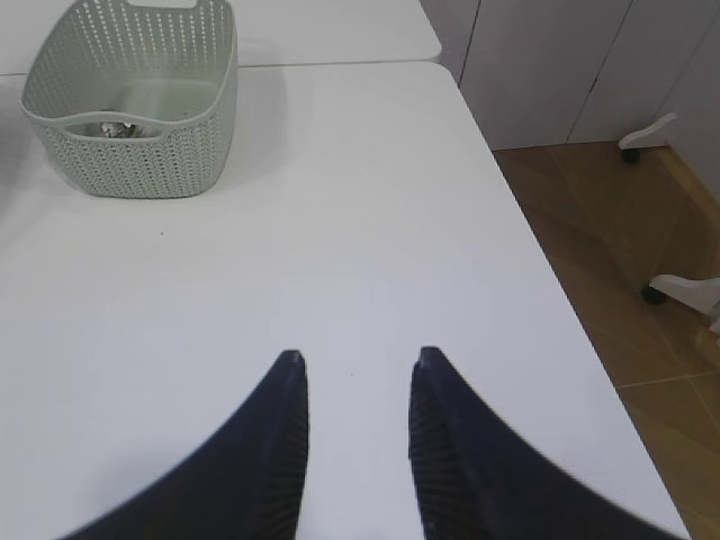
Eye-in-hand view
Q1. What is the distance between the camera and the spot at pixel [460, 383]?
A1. about 9.9 centimeters

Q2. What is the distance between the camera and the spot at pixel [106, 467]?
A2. about 34.0 centimeters

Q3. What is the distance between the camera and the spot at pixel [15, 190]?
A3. about 48.2 centimeters

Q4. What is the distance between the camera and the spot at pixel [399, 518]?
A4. about 33.4 centimeters

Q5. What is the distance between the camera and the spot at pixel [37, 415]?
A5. about 35.7 centimeters

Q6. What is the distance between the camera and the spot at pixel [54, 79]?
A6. about 47.5 centimeters

